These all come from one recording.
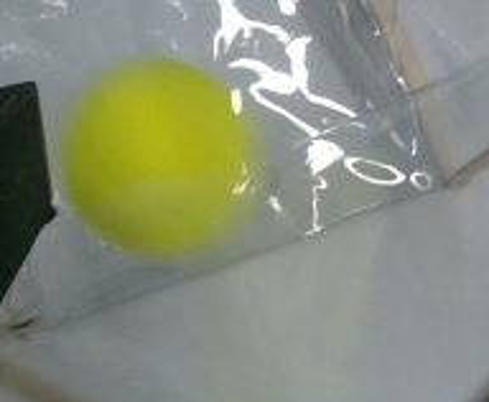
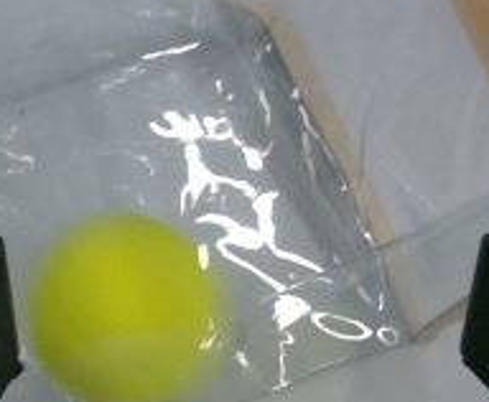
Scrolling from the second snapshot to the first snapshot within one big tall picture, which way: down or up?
Down.
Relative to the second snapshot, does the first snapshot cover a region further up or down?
Down.
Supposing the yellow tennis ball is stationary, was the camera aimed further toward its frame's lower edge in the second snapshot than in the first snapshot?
No.
